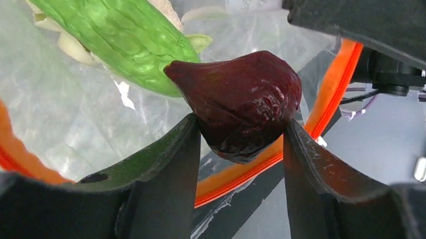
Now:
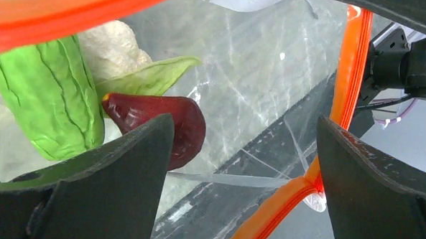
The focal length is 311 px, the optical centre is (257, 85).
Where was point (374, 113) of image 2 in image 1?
[342, 106]
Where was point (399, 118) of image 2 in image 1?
[363, 110]
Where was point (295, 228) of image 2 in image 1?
[266, 224]
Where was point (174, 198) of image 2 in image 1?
hidden
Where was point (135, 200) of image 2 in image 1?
on the gripper
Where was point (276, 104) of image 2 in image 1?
hidden
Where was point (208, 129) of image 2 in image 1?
hidden
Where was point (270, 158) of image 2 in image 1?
hidden
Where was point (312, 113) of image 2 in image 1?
hidden
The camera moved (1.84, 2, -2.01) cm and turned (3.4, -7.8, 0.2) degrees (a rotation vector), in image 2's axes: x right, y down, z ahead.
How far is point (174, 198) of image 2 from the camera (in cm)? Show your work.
Same point in image 1: hidden, so can't triangulate
Estimated depth ≈ 36.6 cm
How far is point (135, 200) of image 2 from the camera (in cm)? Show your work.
Same point in image 1: it moves with the camera, so can't triangulate
Estimated depth ≈ 10.3 cm
